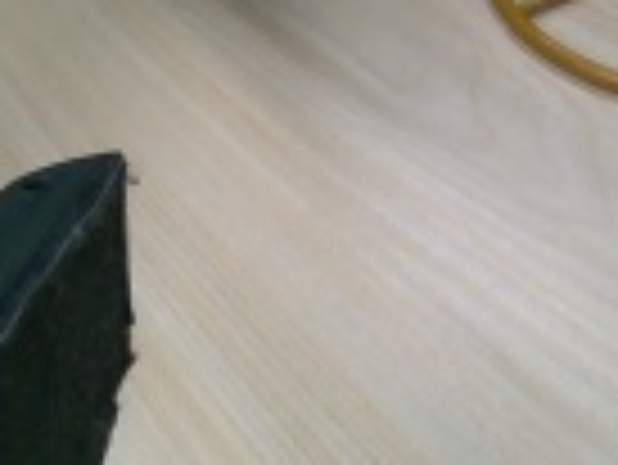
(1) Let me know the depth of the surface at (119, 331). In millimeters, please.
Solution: ~97 mm
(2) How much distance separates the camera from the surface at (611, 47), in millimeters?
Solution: ~266 mm
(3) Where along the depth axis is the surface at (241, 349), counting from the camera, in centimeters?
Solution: ~23.7 cm
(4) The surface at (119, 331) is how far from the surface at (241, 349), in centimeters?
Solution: ~14.1 cm
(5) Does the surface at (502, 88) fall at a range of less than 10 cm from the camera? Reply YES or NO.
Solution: NO
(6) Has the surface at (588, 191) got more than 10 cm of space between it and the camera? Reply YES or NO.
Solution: YES
